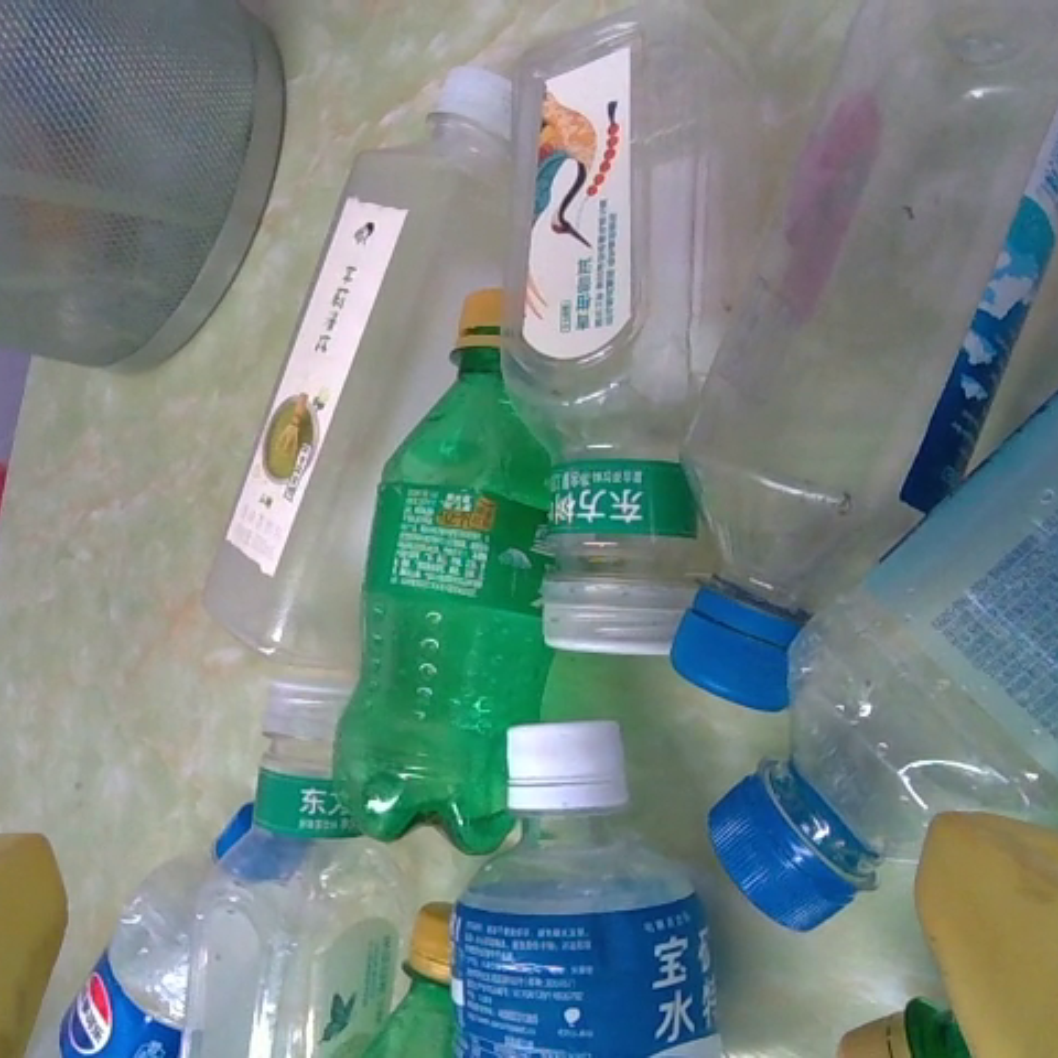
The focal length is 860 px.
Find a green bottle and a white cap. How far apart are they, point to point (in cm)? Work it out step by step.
Green bottle: pixel (457, 660), depth ≈ 23.2 cm
White cap: pixel (565, 765), depth ≈ 21.2 cm
Difference across the image ≈ 3.6 cm
Depth difference = 23.2 - 21.2 = 2.0 cm
Distance = sqrt(difference across the image^2 + depth difference^2) = sqrt(3.6^2 + 2.0^2) = 4.1 cm
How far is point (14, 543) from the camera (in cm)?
56.2
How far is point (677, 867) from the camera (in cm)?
21.5
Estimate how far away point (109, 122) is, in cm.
35.8
